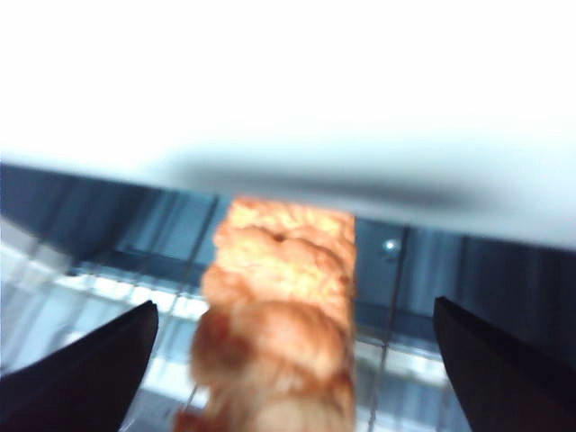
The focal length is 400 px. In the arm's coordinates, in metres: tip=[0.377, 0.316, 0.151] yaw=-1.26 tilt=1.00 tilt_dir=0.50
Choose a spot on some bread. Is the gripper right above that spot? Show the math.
Bread: at (274, 270)
Where the gripper would land: (298, 312)
Gap right in the image ≈ -0.005 m
Gap up in the image ≈ 0.011 m
Image right, in the arm's axes = (cos(yaw), sin(yaw)) = (cos(-1.26), sin(-1.26)) = (0.306, -0.952)
Image up, in the arm's axes = (-sin(yaw), cos(yaw)) = (0.952, 0.306)
Move = gap right * image right + gap up * image up = -0.005 * (0.306, -0.952) + 0.011 * (0.952, 0.306) = (0.009, 0.008) m
Target = tip + move = (0.377, 0.316) + (0.009, 0.008) = (0.386, 0.324) m
Distance to move = sqrt(0.009^2 + 0.008^2) = 0.012 m
Lined up (within 0.02 m)? 0.012 < 0.02, so yes
